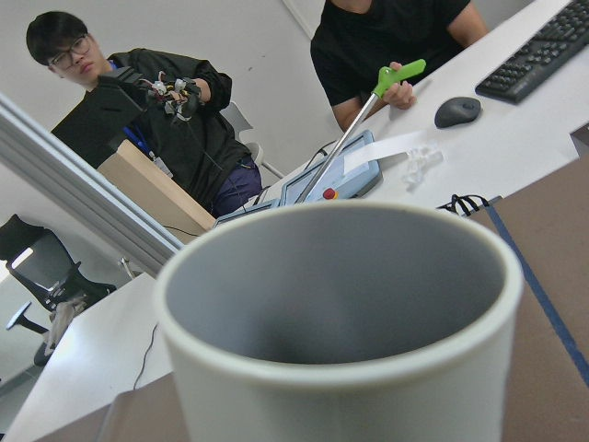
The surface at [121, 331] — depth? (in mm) Maybe 1326 millimeters.
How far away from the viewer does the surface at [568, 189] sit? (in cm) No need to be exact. It's 50 centimeters away.
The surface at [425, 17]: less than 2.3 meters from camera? Yes.
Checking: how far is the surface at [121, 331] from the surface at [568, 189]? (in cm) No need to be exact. Just about 125 centimeters.
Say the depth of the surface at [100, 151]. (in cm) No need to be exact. Close to 118 centimeters.
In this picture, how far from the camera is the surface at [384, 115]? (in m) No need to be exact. Its depth is about 1.15 meters.
